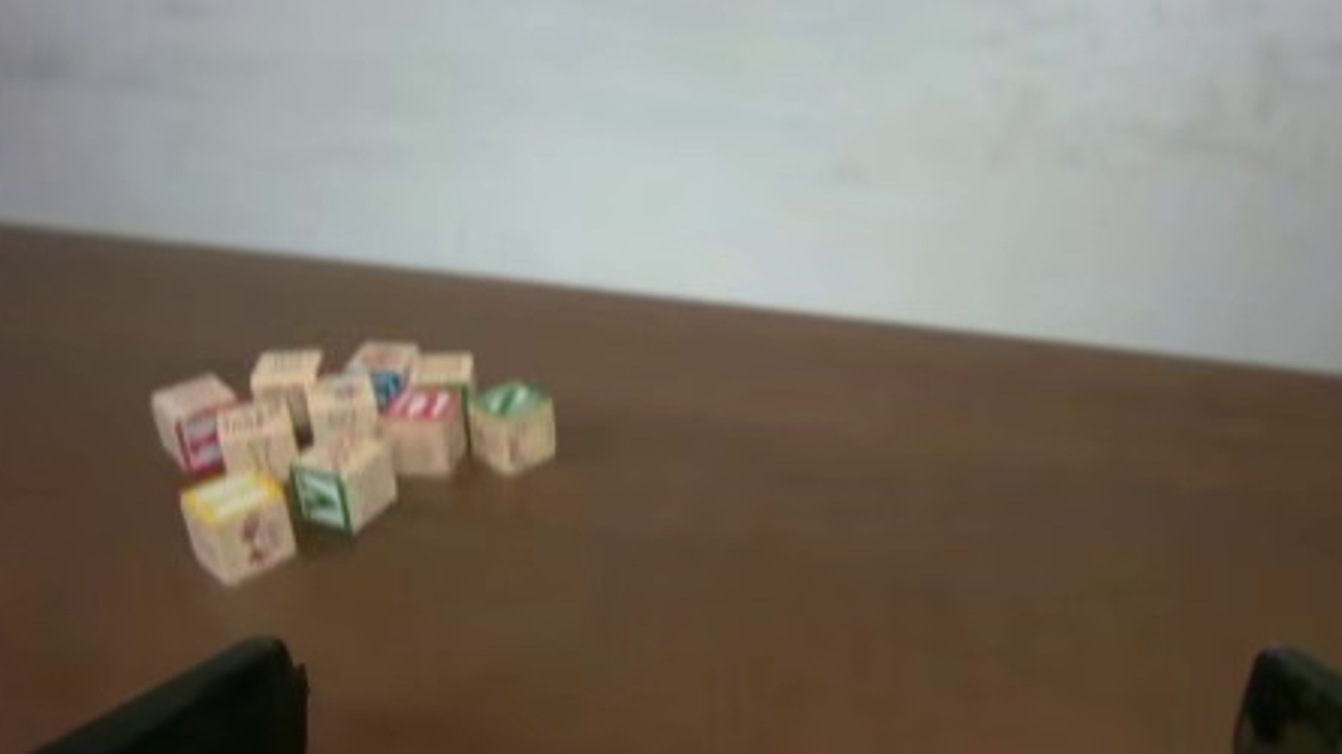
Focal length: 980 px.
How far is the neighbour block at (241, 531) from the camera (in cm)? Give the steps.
Actual span ≈ 4.0 cm
Endpoints: (224, 479), (256, 573)
Span in pixels = sqrt((256 - 224)^2 + (573 - 479)^2) = 99 px
Distance = focal length * actual span / span in pixels = 980 * 4.0 / 99 = 39.6 cm
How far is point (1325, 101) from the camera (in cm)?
53.3
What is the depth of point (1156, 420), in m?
0.54
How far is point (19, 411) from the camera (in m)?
0.51
